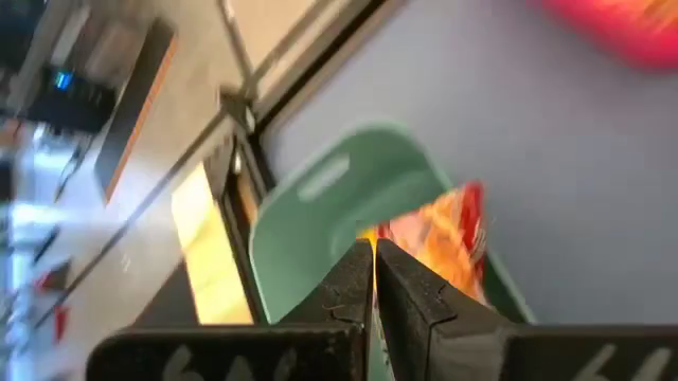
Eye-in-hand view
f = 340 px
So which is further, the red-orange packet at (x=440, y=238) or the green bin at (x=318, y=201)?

green bin

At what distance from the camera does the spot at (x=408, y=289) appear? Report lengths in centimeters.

7.2

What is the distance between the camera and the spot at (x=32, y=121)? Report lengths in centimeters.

259.2

